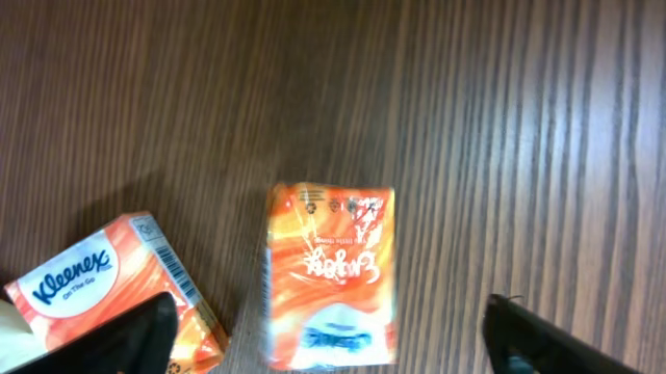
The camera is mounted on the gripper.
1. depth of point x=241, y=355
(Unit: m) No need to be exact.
About 0.16 metres from the camera.
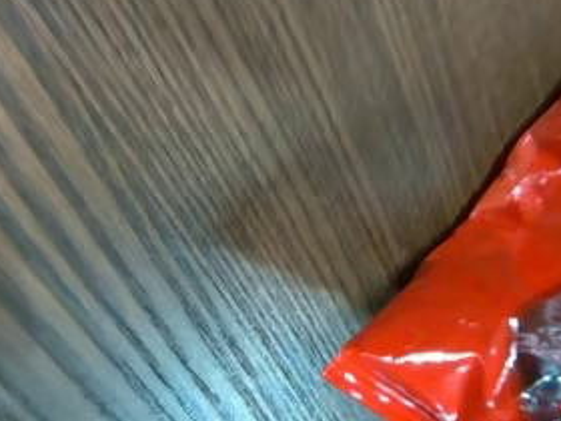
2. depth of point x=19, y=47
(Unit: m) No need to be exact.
About 0.10 metres from the camera.
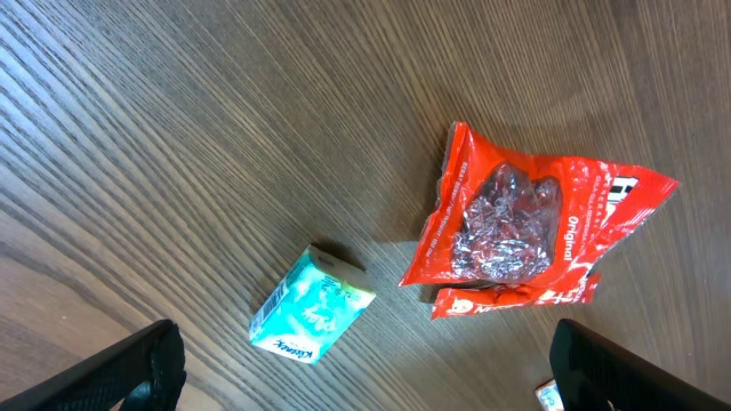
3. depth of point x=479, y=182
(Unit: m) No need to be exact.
About 0.21 metres from the camera.
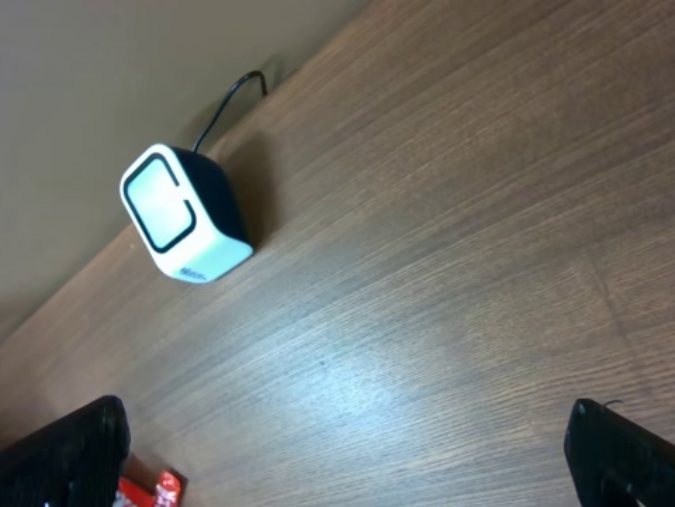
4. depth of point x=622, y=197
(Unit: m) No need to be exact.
About 0.28 metres from the camera.
